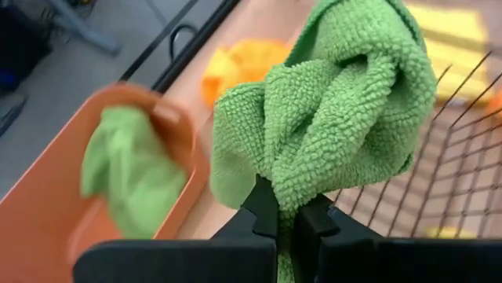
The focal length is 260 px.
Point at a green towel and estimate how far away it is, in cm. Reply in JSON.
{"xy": [302, 185], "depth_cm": 8.0}
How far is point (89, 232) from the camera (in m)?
0.402
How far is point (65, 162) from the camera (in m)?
0.381
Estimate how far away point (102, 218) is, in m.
0.406
